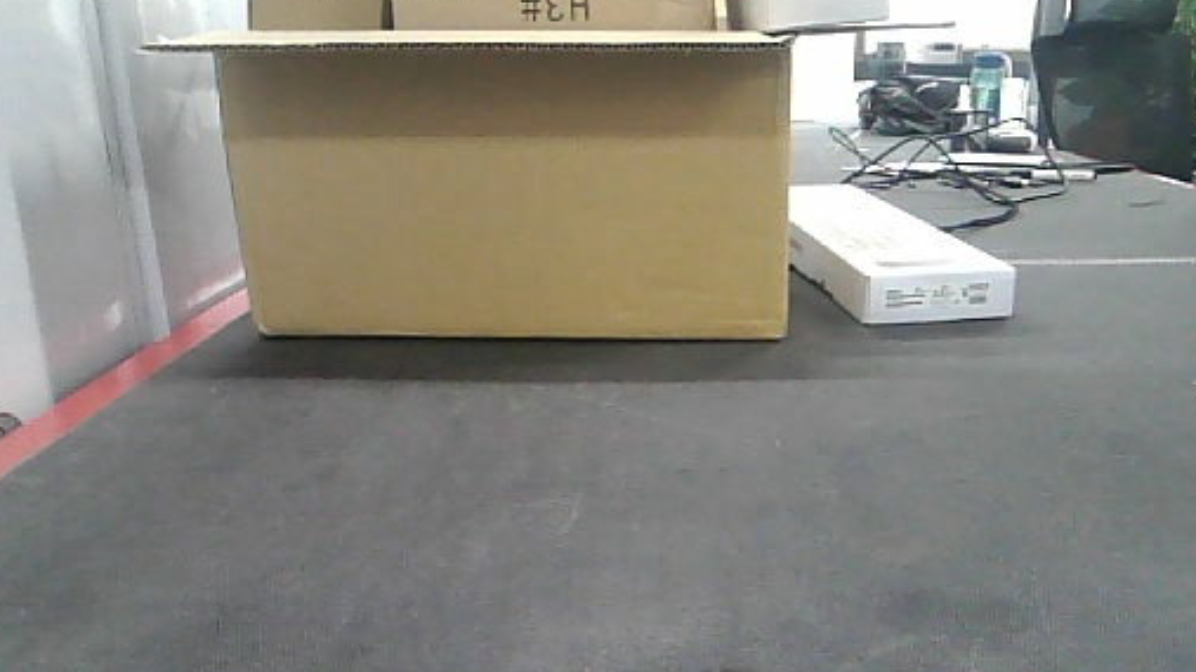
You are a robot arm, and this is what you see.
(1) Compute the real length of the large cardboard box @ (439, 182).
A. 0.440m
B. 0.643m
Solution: A
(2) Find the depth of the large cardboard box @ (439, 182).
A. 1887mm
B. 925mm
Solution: B
